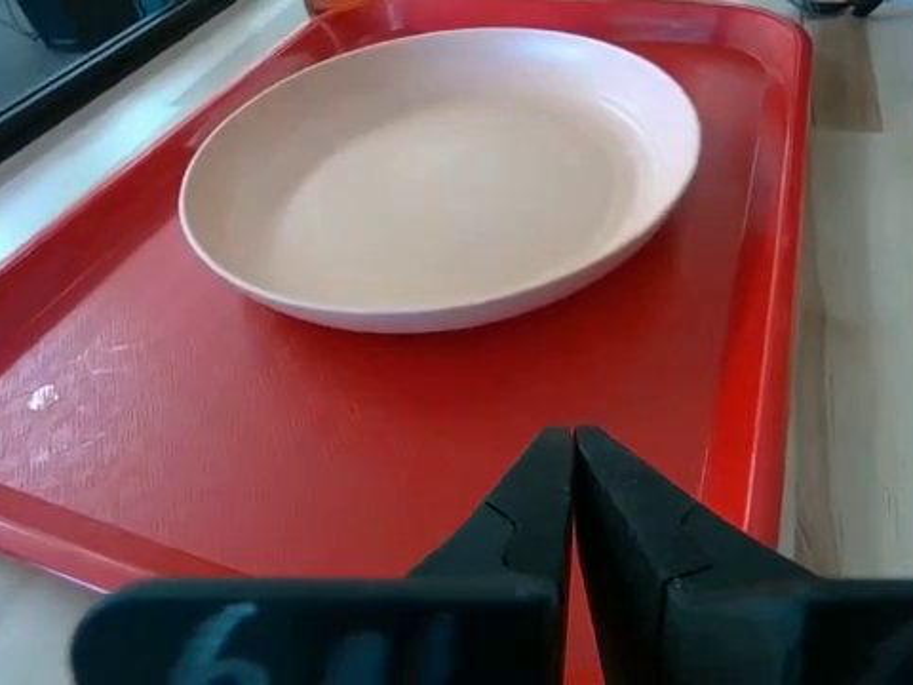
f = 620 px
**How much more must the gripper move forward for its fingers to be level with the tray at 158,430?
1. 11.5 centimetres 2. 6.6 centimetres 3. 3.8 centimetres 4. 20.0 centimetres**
1

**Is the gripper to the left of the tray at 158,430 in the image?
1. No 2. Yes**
1

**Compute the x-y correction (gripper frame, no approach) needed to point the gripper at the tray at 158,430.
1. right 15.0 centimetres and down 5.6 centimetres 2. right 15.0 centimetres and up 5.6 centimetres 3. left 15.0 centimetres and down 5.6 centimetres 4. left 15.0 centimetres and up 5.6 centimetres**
3

